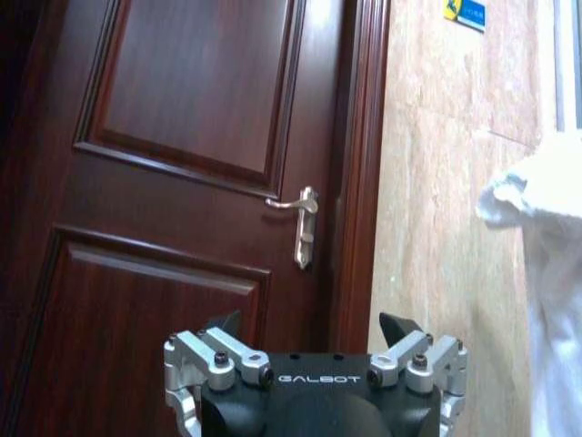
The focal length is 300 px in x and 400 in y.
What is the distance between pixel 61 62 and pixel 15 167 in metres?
0.188

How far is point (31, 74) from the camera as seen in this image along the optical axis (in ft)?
1.974

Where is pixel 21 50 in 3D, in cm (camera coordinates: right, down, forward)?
(-54.1, -25.1, 58.2)

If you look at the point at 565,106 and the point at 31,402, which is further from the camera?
the point at 565,106

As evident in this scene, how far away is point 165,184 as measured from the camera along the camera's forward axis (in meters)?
0.635

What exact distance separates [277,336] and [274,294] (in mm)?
68

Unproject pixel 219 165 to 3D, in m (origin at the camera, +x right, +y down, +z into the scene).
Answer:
(-0.170, -0.094, 0.665)

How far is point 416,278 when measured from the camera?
61.5 cm

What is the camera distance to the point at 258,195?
67.4 cm

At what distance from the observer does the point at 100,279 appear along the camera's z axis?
58.5 centimetres

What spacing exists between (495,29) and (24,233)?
112.8cm

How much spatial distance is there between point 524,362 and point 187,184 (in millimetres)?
784

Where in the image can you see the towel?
(546, 264)

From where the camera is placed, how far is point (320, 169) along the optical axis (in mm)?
715

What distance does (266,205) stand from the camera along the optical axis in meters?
0.675

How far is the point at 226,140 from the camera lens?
677mm

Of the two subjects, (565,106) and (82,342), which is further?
(565,106)
